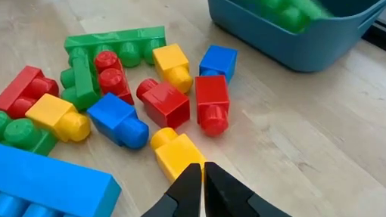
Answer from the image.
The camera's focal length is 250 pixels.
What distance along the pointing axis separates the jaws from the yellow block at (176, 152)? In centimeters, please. 9.0 centimeters in the pointing direction.
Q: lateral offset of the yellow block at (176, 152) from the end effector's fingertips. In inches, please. 0.5 inches to the left, more or less.
